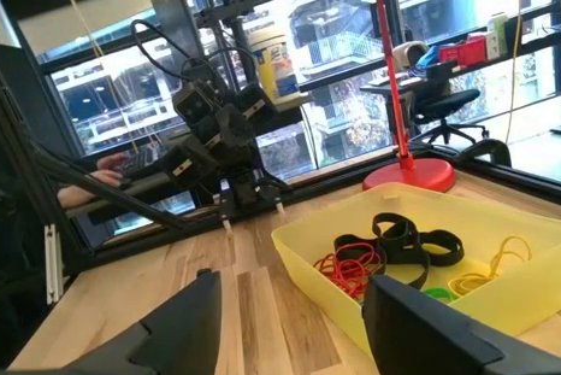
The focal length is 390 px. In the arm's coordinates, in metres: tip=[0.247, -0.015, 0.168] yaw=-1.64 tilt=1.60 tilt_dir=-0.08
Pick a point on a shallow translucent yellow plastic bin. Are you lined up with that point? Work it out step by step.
Shallow translucent yellow plastic bin: at (521, 299)
Where the gripper would land if lowered straight down: below the image
Offset right in the image ≈ 0.145 m
Offset up in the image ≈ 0.158 m
Image right, in the arm's axes = (cos(yaw), sin(yaw)) = (cos(-1.64), sin(-1.64)) = (-0.069, -0.998)
Image up, in the arm's axes = (-sin(yaw), cos(yaw)) = (0.998, -0.069)
Move = offset right * image right + offset up * image up = 0.145 * (-0.069, -0.998) + 0.158 * (0.998, -0.069) = (0.148, -0.156) m
New position = tip + move = (0.247, -0.015) + (0.148, -0.156) = (0.395, -0.171) m
Distance to move = sqrt(0.148^2 + (-0.156)^2) = 0.215 m
Lined up (within 0.02 m)? 0.215 >= 0.02, so no
